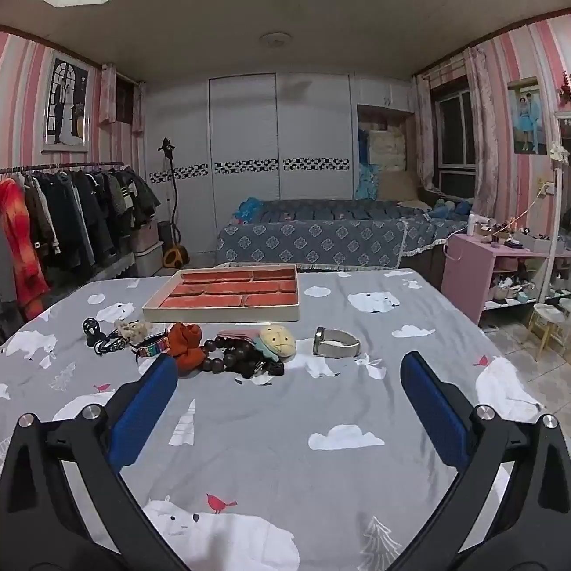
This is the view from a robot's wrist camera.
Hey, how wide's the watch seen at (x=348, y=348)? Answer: My estimate is 0.072 meters.
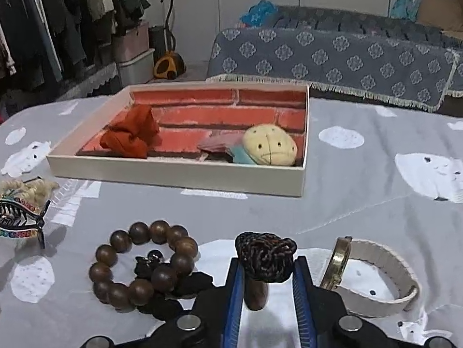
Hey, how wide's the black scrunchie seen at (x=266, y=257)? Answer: My estimate is 0.023 meters.
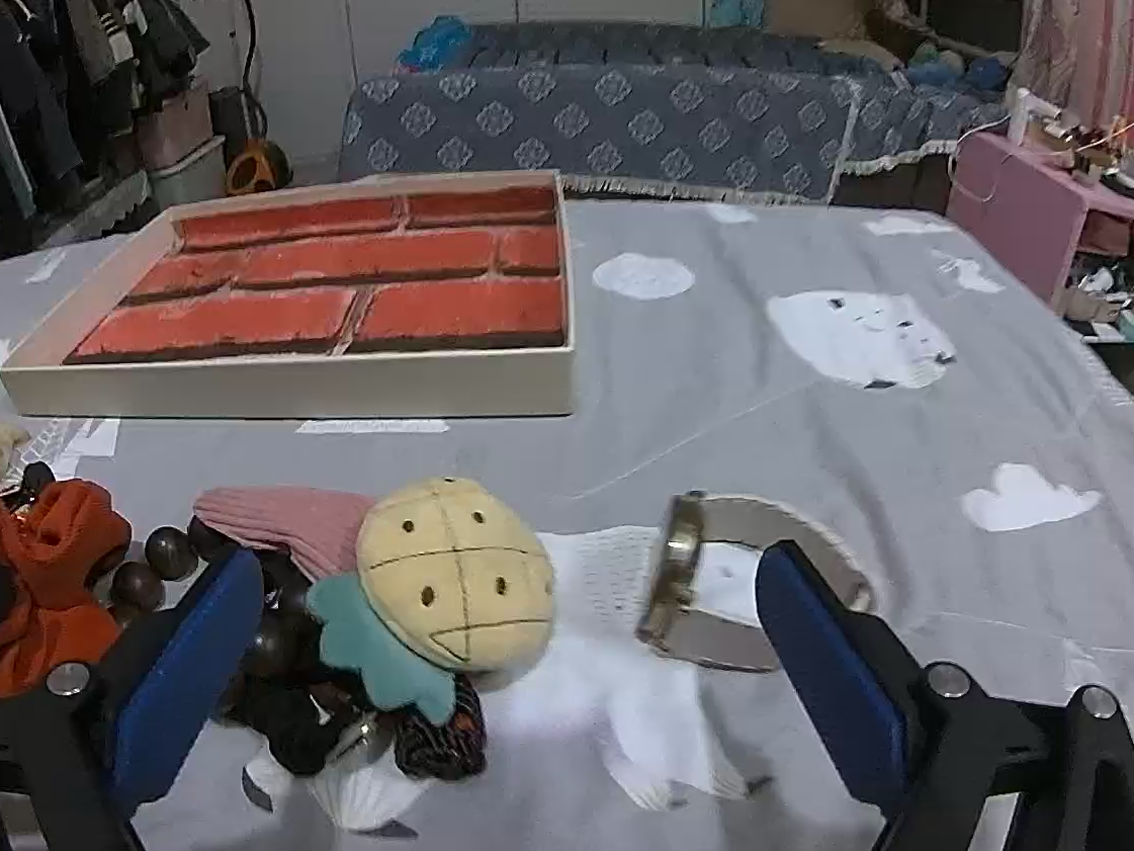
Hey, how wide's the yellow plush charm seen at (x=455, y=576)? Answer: My estimate is 0.062 meters.
